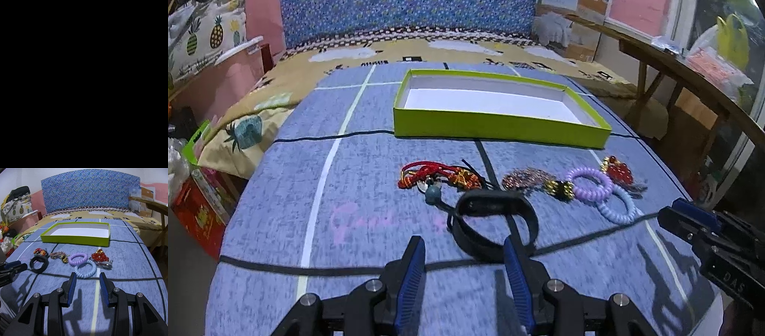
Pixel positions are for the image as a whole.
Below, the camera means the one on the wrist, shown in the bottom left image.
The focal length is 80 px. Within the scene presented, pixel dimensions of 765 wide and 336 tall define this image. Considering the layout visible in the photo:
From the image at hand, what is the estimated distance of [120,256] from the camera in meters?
0.210

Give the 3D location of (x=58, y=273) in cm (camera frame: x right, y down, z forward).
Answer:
(-6.2, 5.2, 18.2)

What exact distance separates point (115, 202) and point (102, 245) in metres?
1.441

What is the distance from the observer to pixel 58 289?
0.076 m

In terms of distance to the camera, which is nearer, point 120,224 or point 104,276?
point 104,276

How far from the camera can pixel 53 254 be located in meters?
0.233

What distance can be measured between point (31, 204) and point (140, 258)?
1522mm

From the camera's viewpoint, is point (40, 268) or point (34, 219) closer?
point (40, 268)

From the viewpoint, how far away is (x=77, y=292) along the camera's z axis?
5.56 inches

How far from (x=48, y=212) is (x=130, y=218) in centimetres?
151.7

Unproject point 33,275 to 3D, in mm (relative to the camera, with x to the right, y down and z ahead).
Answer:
(-137, 62, 179)

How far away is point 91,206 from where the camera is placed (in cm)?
133.3

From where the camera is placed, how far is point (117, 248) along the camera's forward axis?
24.1cm

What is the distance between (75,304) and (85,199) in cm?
155.9

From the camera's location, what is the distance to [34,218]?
1020mm

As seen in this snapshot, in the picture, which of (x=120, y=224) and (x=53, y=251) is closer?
(x=53, y=251)

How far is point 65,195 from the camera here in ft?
3.968
